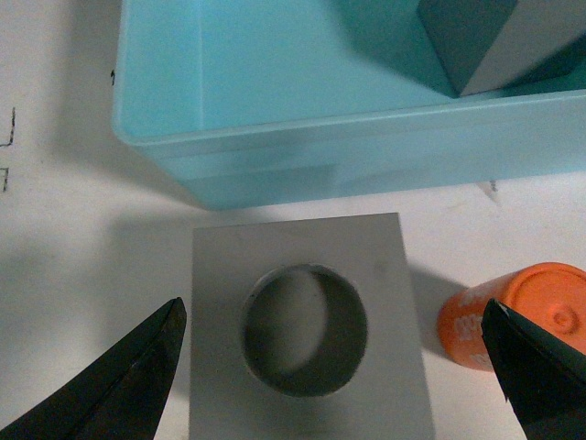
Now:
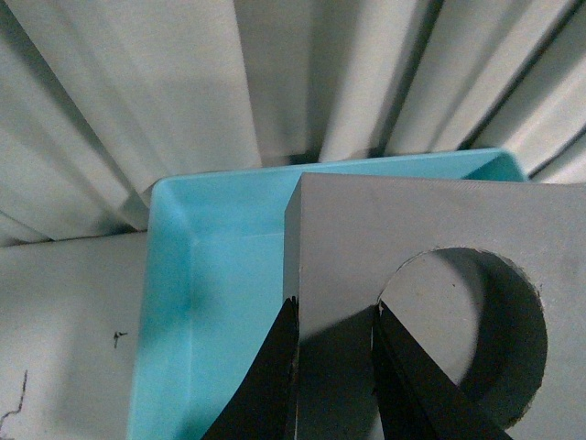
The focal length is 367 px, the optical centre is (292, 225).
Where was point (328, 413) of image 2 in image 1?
moved
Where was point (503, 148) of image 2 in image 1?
out of view
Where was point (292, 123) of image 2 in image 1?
out of view
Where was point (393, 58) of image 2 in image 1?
out of view
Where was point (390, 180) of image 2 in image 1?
moved
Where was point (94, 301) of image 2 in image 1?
[85, 39]
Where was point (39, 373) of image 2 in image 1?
[29, 109]
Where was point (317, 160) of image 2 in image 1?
out of view
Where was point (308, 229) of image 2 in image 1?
moved
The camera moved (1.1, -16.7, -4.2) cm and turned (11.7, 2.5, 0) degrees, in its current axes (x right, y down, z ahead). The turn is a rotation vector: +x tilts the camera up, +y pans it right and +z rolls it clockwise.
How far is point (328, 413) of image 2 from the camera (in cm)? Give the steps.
In image 1: it moved, so can't triangulate
Depth ≈ 8.8 cm
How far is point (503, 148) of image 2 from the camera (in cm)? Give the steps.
In image 1: out of view, so can't triangulate
Depth ≈ 33.1 cm
